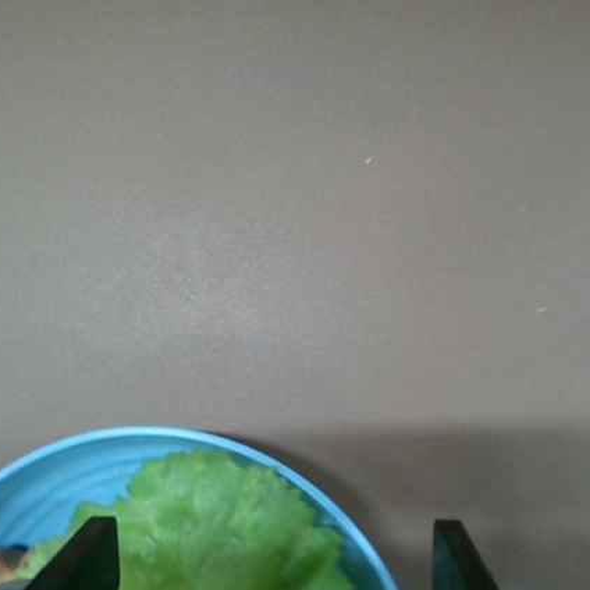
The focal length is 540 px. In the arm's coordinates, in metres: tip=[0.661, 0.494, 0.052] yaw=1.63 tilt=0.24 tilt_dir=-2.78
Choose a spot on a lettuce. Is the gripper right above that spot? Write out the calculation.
Lettuce: at (237, 571)
Going straight down, the gripper lands at: (291, 511)
Offset right in the picture ~ -0.018 m
Offset up in the picture ~ -0.018 m
Picture right, in the arm's axes = (cos(yaw), sin(yaw)) = (cos(1.63), sin(1.63)) = (-0.059, 0.998)
Picture up, in the arm's axes = (-sin(yaw), cos(yaw)) = (-0.998, -0.059)
Move = offset right * picture right + offset up * picture up = -0.018 * (-0.059, 0.998) + (-0.018) * (-0.998, -0.059) = (0.019, -0.017) m
New position = tip + move = (0.661, 0.494) + (0.019, -0.017) = (0.680, 0.477) m
Length of the move = sqrt(0.019**2 + (-0.017)**2) = 0.025 m
Lined up (within 0.02 m)? 0.025 >= 0.02, so no
